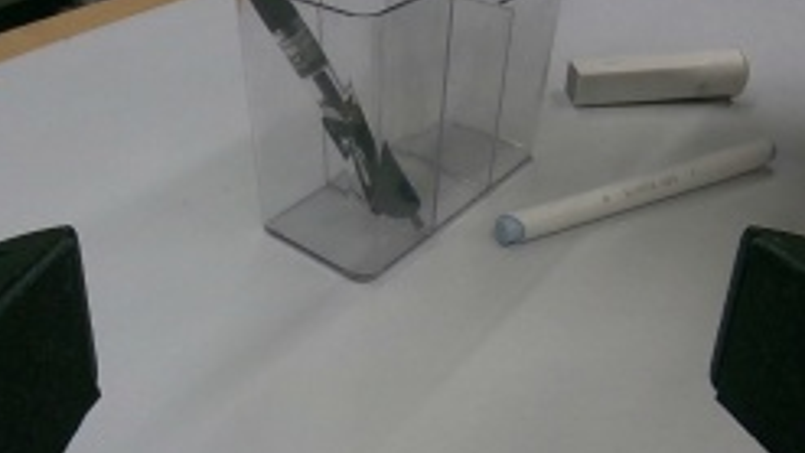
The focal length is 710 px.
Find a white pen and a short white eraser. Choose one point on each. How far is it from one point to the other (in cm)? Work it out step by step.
White pen: at (637, 193), depth ~ 29.8 cm
Short white eraser: at (656, 76), depth ~ 36.5 cm
Gap in the image plane ~ 7.9 cm
Depth gap = 36.5 - 29.8 = 6.7 cm
Straight-line distance = sqrt(gap in the image plane**2 + depth gap**2) = sqrt(7.9**2 + 6.7**2) = 10.4 cm
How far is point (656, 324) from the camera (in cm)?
25.1
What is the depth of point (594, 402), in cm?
22.5
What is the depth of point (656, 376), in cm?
23.3
